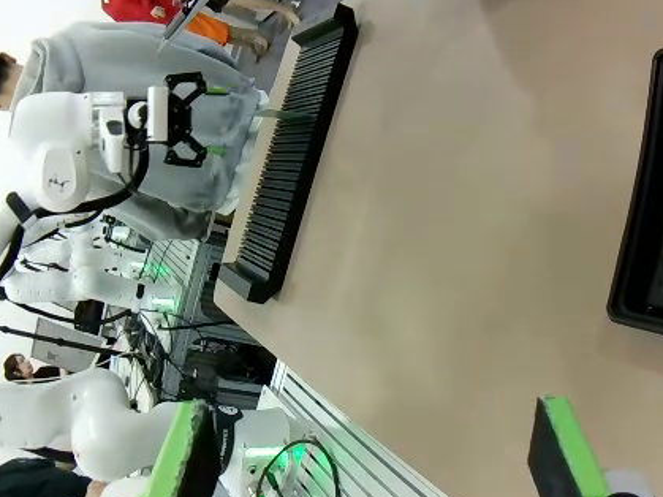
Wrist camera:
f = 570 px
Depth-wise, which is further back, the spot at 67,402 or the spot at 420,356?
The spot at 67,402 is farther.
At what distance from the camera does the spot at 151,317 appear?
Roughly 204.6cm.
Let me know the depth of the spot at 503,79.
51.9cm, roughly.
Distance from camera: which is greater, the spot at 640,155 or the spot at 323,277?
That's the spot at 323,277.
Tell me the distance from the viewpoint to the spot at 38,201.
The depth is 80.6cm.
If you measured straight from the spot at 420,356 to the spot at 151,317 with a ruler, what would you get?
My estimate is 170.1cm.
